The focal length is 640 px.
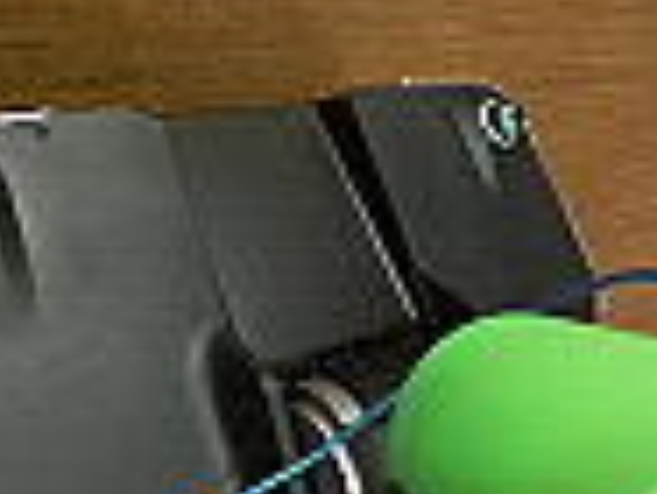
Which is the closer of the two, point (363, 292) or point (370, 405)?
point (370, 405)

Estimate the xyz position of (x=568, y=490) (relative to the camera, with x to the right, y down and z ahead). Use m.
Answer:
(0.046, 0.047, 0.127)

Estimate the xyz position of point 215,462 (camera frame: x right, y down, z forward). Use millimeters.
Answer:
(-76, 144, 427)

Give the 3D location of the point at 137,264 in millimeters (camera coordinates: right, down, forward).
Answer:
(-137, 13, 456)

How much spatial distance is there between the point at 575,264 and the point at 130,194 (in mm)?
463

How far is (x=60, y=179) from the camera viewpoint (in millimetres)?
453

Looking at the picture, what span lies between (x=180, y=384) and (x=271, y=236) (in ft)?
0.559

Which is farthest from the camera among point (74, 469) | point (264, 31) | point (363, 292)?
point (264, 31)

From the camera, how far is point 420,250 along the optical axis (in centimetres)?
59.1

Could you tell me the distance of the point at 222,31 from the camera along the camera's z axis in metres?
0.764

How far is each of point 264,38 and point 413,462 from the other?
0.687m

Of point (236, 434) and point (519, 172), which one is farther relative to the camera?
point (519, 172)

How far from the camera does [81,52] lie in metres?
0.722

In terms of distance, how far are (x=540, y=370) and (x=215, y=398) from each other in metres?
0.317

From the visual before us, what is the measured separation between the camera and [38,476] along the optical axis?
393 millimetres

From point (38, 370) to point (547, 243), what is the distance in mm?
501

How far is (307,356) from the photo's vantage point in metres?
0.519

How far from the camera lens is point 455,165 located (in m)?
0.652

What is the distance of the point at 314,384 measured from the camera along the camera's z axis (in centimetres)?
41.6

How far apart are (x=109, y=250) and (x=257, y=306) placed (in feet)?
0.423

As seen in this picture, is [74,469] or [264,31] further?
[264,31]

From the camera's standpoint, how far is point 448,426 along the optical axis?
165mm

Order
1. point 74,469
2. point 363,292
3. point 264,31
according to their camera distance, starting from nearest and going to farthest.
point 74,469, point 363,292, point 264,31
